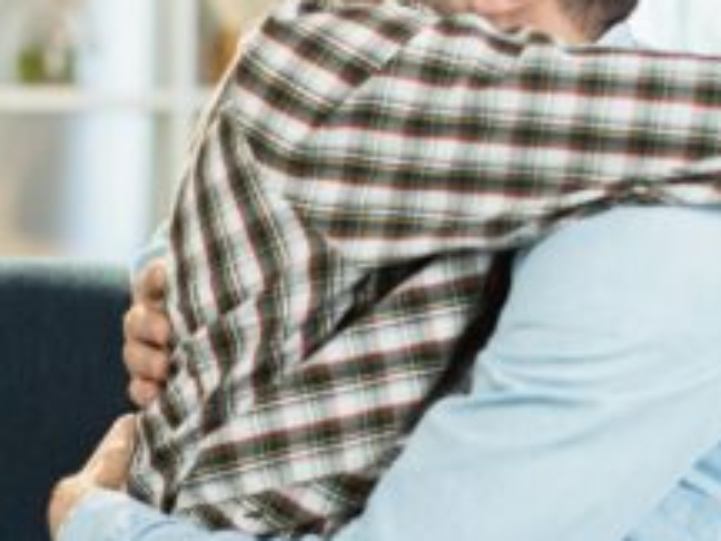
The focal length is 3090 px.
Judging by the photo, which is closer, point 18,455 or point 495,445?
point 495,445

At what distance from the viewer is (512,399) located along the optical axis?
139 centimetres

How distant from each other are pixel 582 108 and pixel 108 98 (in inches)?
122

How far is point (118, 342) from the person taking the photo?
6.99ft

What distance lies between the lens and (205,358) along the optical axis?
1.54 m

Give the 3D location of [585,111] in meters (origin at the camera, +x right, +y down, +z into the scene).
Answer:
(0.10, -0.07, 1.42)

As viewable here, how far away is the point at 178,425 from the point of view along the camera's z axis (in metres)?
1.56

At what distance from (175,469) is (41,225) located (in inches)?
137

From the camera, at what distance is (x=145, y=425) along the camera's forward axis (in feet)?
5.24

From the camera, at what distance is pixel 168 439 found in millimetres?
1558

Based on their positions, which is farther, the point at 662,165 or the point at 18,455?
the point at 18,455

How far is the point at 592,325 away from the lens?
1.40 metres

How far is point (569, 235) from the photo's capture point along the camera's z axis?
1422mm

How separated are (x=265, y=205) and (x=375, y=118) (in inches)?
3.4

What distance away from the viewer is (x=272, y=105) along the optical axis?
150 centimetres

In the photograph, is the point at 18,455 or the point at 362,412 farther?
the point at 18,455

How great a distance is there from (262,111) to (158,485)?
20 centimetres

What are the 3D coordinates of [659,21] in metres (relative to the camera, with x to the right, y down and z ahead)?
(0.46, -0.39, 4.80)

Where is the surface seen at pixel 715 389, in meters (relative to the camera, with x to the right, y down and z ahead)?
(0.16, 0.05, 1.41)

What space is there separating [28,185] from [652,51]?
3.62m

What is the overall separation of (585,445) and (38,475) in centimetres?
80
